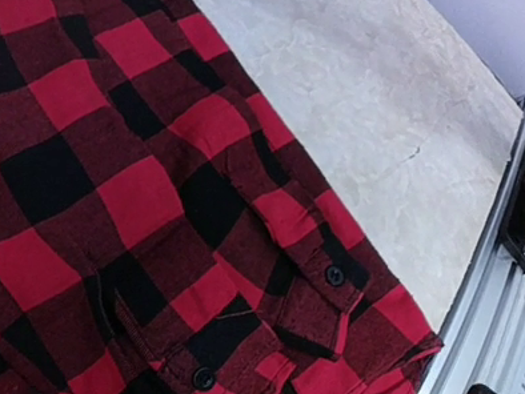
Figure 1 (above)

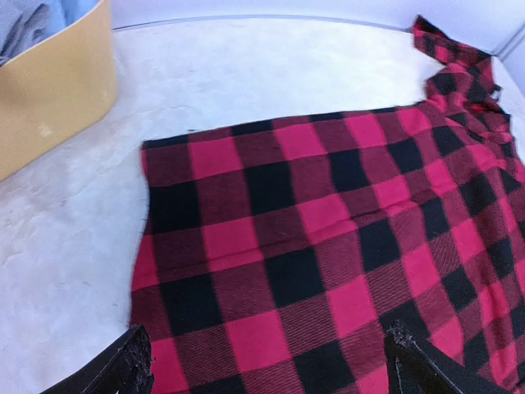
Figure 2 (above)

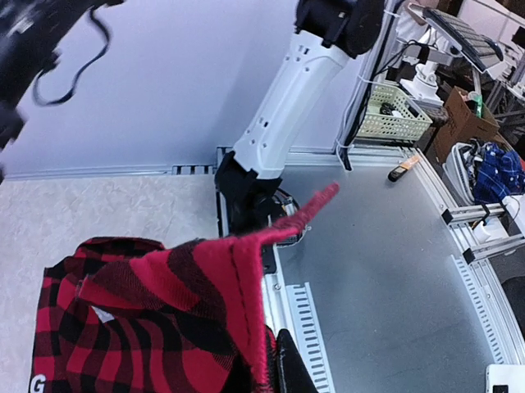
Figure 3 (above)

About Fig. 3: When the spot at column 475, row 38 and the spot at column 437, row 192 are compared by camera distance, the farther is the spot at column 437, row 192.
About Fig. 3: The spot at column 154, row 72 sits 18.8 inches from the camera.
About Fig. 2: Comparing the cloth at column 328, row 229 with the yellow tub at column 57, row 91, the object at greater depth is the cloth.
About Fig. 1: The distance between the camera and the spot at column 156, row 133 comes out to 10.3 inches.
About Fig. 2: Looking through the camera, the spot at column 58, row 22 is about 7.3 inches away.
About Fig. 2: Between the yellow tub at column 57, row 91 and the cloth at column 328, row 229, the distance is 9.3 inches.
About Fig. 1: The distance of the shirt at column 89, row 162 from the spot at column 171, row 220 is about 2.0 inches.
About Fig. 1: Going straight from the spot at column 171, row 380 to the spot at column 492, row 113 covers 18.0 inches.
